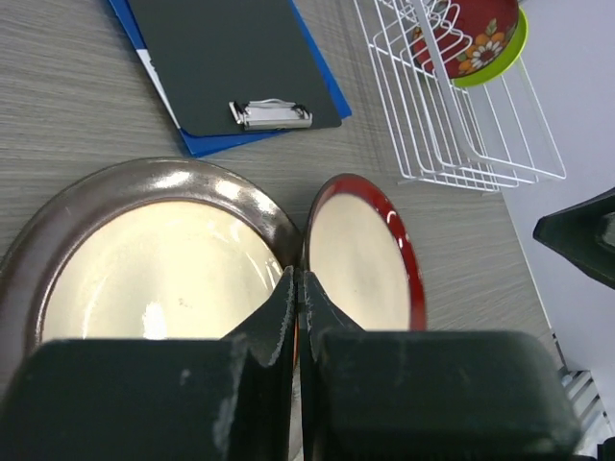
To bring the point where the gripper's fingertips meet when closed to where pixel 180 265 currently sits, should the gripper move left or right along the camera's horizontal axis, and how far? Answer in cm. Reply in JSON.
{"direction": "left", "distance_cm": 8.8}

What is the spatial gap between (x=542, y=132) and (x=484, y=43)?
257 millimetres

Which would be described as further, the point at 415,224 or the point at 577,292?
the point at 577,292

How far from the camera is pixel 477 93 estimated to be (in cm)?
76.5

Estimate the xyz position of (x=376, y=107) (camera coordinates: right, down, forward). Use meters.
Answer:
(0.092, -0.171, 0.512)

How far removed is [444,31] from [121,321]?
2.002 ft

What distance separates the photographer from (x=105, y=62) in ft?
0.945

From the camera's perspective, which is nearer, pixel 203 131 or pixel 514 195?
pixel 203 131

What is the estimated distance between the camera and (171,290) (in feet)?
0.851

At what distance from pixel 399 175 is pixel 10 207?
40.9 cm

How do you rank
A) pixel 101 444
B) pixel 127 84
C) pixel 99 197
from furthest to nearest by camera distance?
pixel 127 84
pixel 99 197
pixel 101 444

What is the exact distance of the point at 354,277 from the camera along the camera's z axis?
0.379 meters

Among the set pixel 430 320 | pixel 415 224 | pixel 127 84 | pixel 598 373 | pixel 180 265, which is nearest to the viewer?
pixel 180 265

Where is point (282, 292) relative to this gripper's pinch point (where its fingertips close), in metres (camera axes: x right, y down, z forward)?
(-0.005, 0.001, -0.031)

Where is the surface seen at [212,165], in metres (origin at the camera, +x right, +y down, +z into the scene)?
(-0.072, -0.051, 0.286)

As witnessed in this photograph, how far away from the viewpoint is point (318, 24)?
1.603ft

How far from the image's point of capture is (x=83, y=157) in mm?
257

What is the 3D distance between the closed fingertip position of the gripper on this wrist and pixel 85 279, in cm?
15.2

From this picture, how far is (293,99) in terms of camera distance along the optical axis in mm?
400

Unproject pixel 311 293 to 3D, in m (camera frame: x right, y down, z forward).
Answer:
(0.001, 0.019, 0.117)

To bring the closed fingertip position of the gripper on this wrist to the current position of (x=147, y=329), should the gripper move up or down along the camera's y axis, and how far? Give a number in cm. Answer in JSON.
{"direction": "down", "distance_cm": 4.5}

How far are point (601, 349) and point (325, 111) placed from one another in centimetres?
66.0

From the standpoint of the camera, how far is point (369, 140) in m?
0.477

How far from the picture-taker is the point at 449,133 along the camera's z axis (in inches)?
24.80

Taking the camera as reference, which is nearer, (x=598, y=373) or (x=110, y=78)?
(x=110, y=78)

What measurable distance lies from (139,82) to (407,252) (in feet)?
1.042

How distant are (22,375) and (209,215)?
10.10 inches
